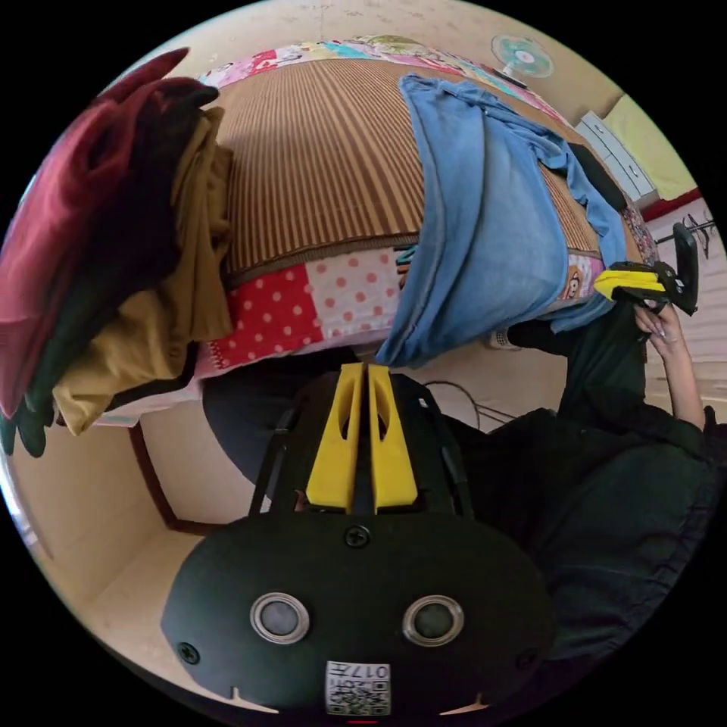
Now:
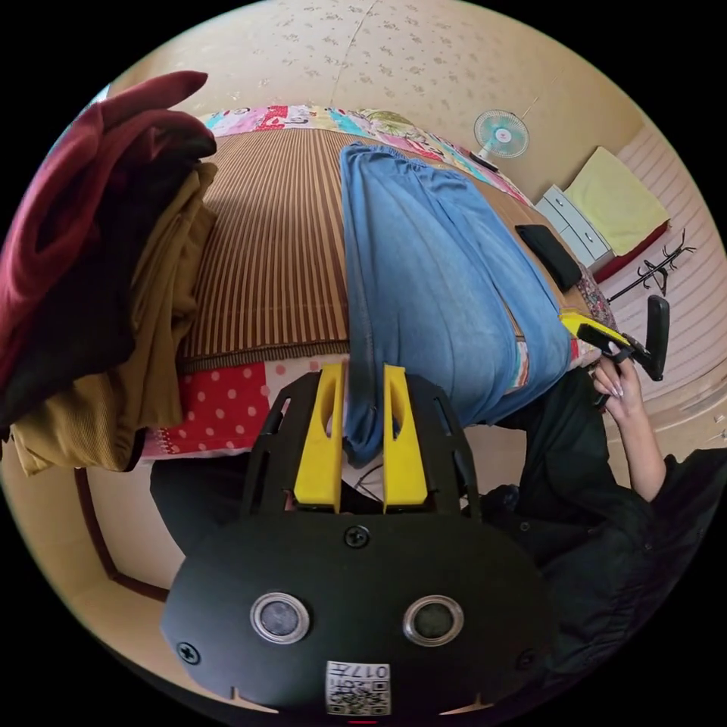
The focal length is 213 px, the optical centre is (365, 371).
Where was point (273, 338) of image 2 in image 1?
[311, 240]
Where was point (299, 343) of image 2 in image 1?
[337, 241]
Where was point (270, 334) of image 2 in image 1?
[308, 237]
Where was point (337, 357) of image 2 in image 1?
[376, 252]
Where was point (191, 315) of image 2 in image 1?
[227, 235]
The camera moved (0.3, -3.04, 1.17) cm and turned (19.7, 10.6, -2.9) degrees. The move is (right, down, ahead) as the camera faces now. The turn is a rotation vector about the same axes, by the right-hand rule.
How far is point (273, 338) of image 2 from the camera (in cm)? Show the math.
In image 1: (311, 240)
Lens distortion: too large to triangulate
Depth by eye ≈ 17.5 cm
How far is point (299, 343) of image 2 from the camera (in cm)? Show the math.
In image 1: (337, 241)
Lens distortion: too large to triangulate
Depth by eye ≈ 17.8 cm
